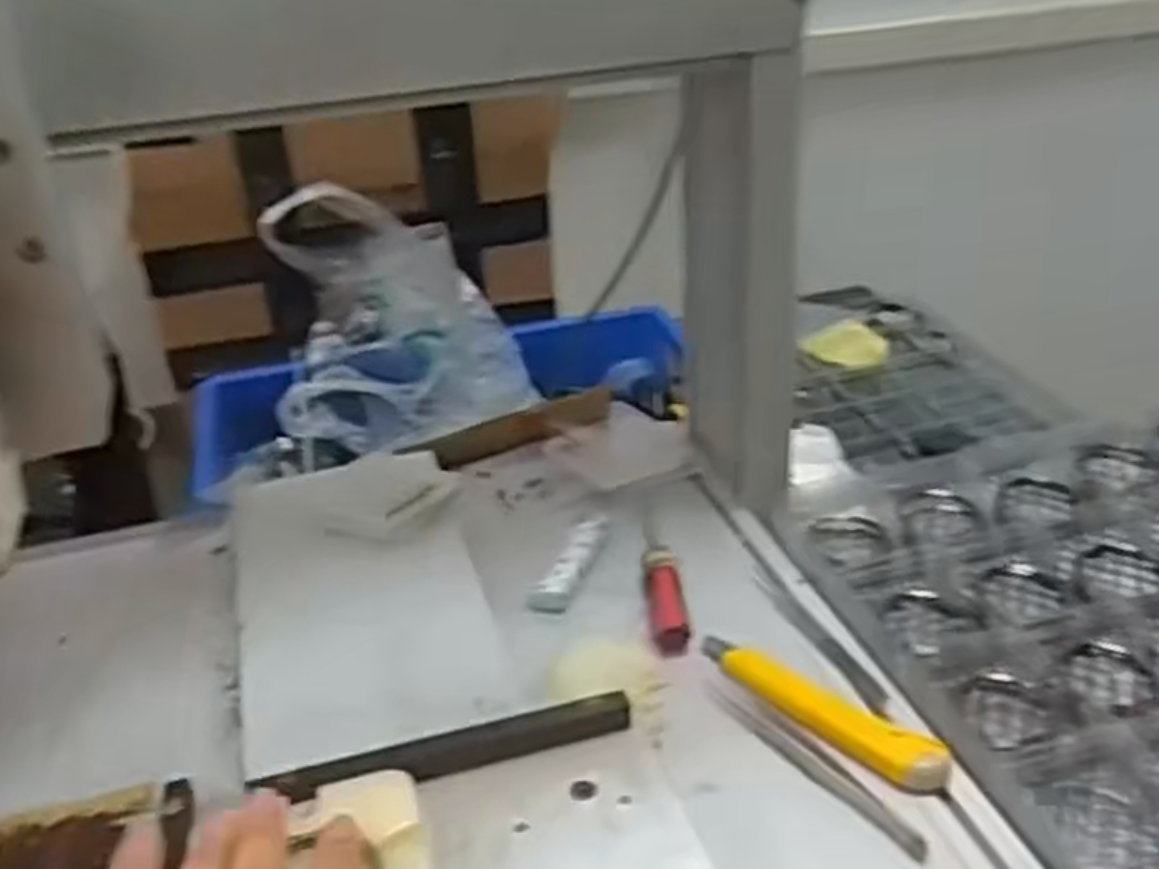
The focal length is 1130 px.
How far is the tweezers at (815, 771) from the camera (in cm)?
47.2
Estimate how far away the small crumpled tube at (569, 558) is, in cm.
61.8
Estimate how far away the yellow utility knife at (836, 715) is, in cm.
50.1
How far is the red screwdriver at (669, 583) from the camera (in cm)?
59.6
